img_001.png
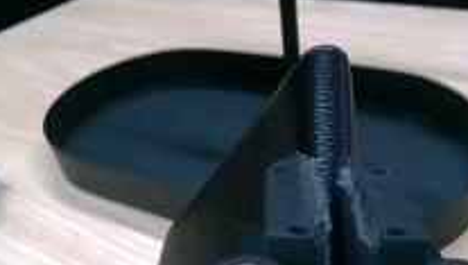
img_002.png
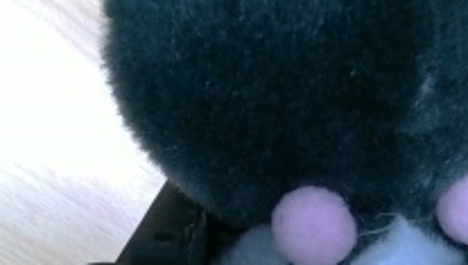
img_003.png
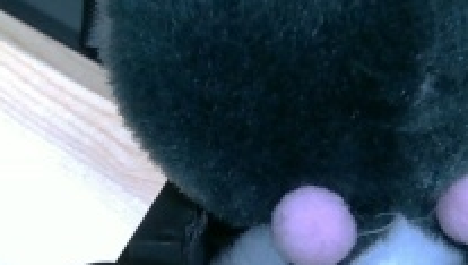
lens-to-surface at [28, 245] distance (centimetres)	26.7
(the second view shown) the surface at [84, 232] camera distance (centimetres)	19.1
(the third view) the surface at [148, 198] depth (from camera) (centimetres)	26.4
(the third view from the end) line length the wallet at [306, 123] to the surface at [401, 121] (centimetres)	22.7
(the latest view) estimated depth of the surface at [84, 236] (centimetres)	26.5
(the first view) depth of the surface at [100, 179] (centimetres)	29.9
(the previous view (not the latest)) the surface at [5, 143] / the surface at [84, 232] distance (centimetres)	4.3
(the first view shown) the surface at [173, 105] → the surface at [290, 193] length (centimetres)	31.4
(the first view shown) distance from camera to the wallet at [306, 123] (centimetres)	11.7
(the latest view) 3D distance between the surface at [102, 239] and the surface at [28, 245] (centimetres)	3.9
